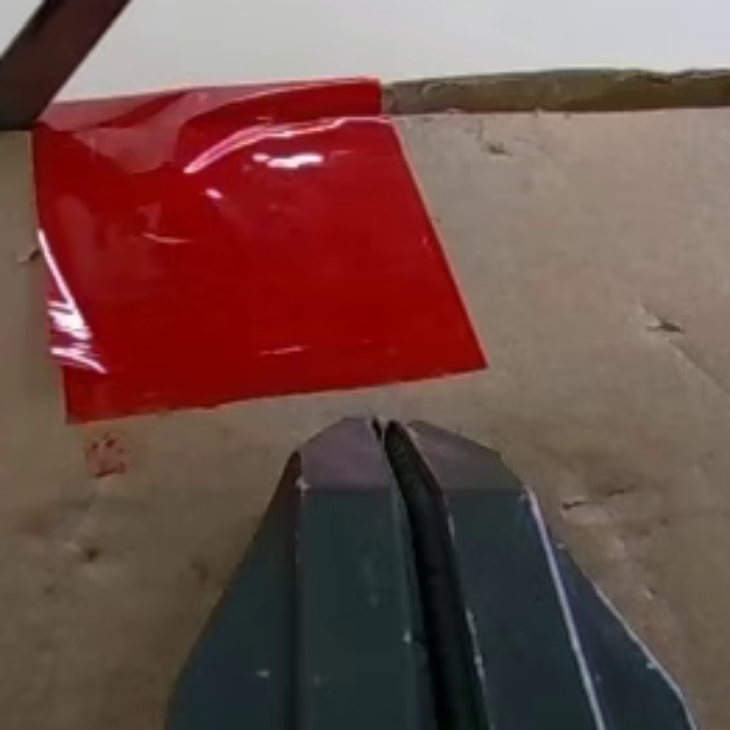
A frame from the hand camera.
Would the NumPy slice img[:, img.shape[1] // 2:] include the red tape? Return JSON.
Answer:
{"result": "no"}
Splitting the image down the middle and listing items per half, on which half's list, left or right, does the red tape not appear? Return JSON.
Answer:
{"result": "right"}
